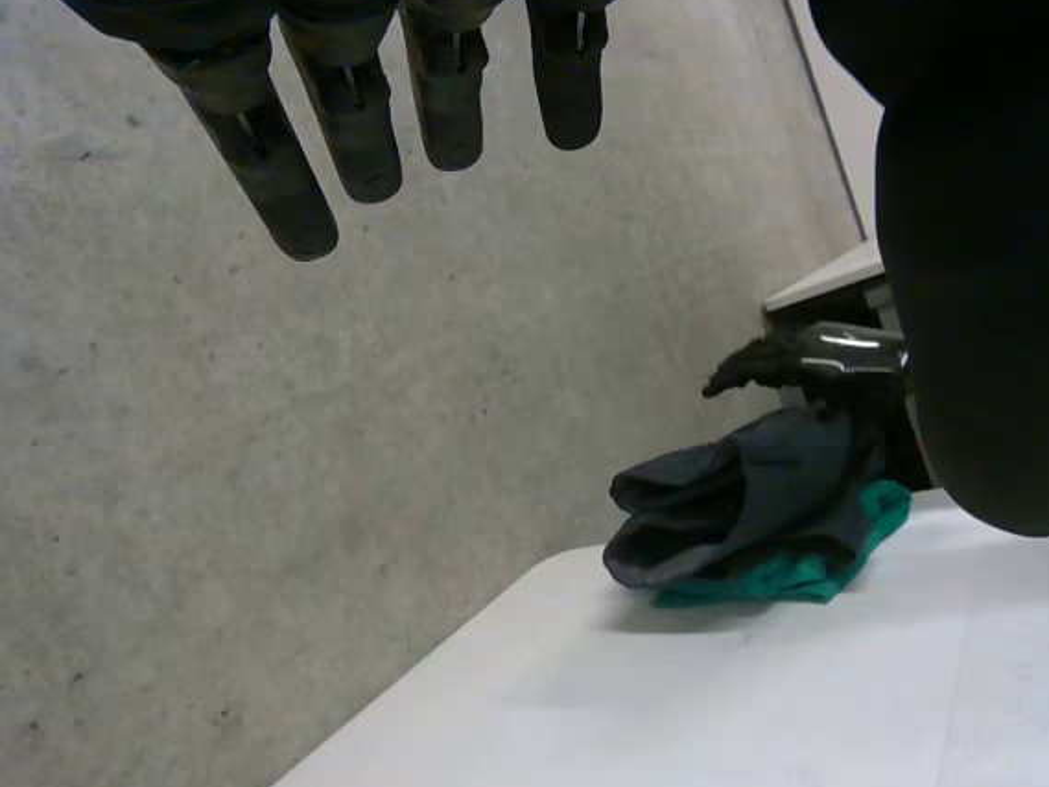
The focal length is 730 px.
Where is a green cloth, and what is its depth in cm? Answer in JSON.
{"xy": [788, 577], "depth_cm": 56.2}
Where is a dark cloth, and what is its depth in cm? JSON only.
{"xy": [767, 491], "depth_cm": 53.6}
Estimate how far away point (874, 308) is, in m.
1.608
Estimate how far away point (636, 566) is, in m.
0.608
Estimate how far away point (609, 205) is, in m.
1.280
